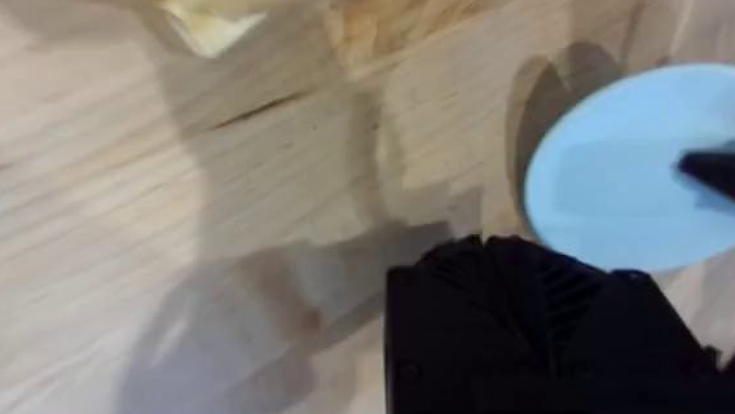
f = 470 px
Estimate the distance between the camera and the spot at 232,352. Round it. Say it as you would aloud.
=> Seven inches.
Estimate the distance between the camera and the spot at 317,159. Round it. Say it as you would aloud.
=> Seven inches.
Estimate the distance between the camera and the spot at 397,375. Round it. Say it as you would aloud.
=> Five inches.
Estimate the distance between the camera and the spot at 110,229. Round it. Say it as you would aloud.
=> Five inches.
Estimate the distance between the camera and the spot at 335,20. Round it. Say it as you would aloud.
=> Six inches.
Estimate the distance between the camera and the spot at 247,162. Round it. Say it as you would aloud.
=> Six inches.
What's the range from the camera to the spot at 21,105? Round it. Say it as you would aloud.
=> Five inches.
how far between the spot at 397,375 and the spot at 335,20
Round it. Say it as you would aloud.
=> Four inches.
